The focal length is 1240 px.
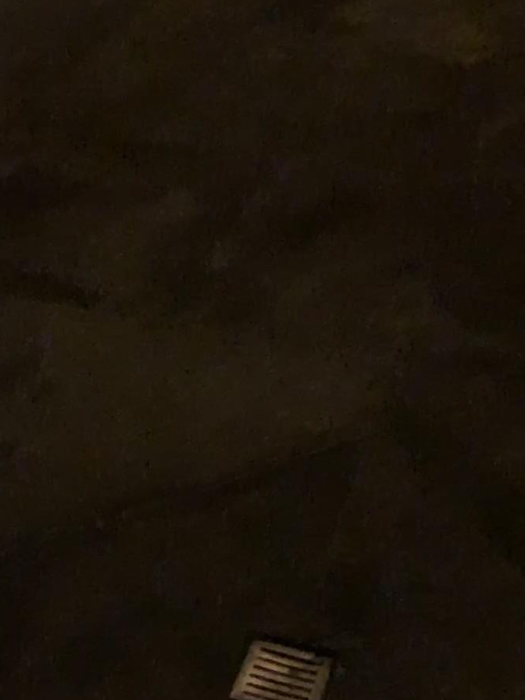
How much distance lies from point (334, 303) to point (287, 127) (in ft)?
3.54

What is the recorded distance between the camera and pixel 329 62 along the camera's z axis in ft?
14.5

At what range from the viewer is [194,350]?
2.86 m

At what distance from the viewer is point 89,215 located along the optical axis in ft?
11.3

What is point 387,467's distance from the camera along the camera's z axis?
250 cm

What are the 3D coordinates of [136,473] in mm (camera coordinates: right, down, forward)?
(-254, 247, 2470)

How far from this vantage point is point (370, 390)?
2.73 meters

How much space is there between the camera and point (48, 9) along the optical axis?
16.3 feet

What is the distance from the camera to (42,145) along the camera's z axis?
384 centimetres

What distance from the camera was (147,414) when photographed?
264cm

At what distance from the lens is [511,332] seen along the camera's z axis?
115 inches

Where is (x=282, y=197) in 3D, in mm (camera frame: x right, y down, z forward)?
(55, -430, 3529)

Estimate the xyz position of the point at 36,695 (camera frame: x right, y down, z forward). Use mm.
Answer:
(-365, 560, 1972)
